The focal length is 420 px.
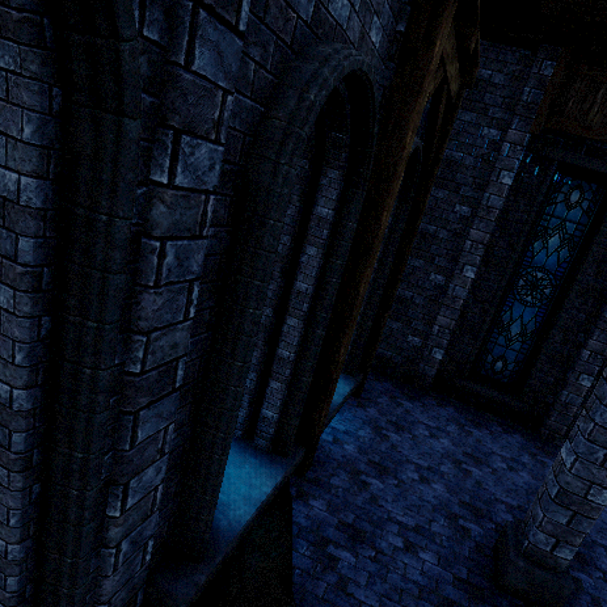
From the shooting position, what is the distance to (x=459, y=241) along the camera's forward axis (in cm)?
868

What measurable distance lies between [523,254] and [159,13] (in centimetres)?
863

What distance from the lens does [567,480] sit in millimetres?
4121

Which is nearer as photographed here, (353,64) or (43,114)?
(43,114)

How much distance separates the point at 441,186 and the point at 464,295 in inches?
91.6

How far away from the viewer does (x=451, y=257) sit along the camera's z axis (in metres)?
8.78

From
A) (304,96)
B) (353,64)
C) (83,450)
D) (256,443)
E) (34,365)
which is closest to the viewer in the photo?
(34,365)

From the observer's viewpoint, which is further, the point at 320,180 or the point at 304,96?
the point at 320,180

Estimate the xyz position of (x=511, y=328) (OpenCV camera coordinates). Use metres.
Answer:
(4.67, 0.57, 8.92)

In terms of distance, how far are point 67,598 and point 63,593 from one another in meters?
0.04

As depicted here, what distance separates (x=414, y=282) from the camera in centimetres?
917

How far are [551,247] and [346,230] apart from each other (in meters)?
6.28

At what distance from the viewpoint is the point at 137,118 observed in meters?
1.48

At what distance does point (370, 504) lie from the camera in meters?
5.49

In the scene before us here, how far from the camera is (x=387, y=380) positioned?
953 centimetres

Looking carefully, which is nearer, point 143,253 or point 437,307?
point 143,253

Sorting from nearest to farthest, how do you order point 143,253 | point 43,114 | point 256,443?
point 43,114 < point 143,253 < point 256,443

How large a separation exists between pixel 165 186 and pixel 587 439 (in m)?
4.53

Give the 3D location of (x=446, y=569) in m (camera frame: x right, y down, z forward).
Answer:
(1.72, 3.21, 4.68)

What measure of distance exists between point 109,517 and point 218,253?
5.59ft

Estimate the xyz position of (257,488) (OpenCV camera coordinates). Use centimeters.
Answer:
(-48, 201, 447)

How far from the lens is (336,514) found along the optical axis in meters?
5.18

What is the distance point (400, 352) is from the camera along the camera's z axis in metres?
9.56
